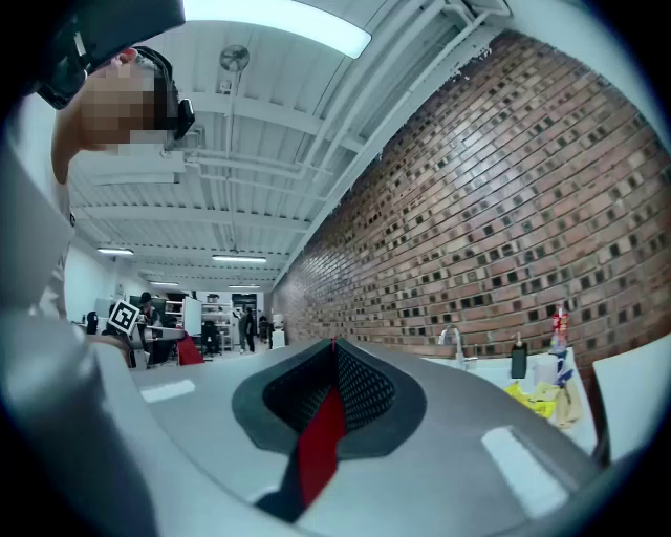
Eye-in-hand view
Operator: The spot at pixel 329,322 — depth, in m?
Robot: approx. 1.73m
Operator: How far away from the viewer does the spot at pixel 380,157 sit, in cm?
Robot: approx. 124cm
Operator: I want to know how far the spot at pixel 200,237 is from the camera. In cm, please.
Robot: approx. 242cm
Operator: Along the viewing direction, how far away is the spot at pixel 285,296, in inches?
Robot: approx. 129in
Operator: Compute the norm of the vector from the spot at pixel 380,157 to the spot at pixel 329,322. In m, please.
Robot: approx. 1.75m
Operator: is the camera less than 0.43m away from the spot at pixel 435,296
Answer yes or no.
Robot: no
